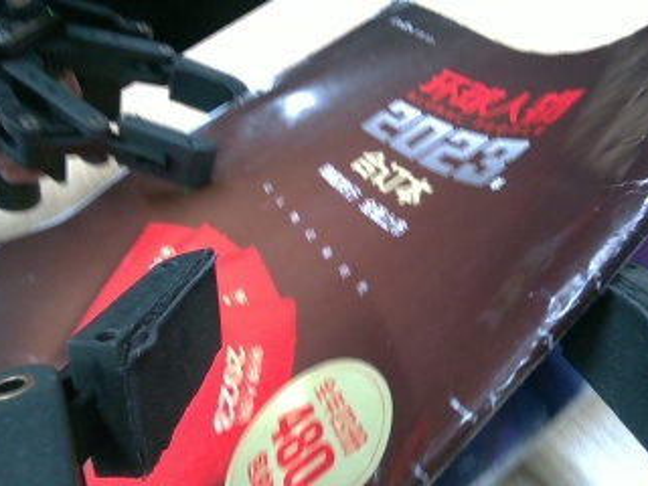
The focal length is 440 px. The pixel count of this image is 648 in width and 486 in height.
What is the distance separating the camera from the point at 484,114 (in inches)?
6.68

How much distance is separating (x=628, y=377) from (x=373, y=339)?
6.9cm

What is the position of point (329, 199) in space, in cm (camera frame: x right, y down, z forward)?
(0.2, -1.7, 17.1)

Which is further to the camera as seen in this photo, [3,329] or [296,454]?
[3,329]

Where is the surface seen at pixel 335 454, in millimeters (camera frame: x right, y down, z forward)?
(3, 54, 112)

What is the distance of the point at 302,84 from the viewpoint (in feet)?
0.74

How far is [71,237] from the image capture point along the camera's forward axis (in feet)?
0.67

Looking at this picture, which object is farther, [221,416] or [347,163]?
[347,163]

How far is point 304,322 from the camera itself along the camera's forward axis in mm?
140

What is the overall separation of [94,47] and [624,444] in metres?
0.27

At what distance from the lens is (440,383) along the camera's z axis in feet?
0.34

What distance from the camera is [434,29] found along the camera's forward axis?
0.713ft

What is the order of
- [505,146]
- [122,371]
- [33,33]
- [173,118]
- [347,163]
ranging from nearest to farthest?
[122,371] → [505,146] → [347,163] → [33,33] → [173,118]

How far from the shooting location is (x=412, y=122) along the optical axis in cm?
18.2

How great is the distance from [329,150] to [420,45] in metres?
0.08

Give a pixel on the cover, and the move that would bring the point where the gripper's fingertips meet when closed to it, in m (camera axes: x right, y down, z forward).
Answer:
(412, 203), offset (0.015, -0.021, 0.044)

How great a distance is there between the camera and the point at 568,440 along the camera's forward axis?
0.13 meters

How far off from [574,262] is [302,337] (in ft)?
0.28
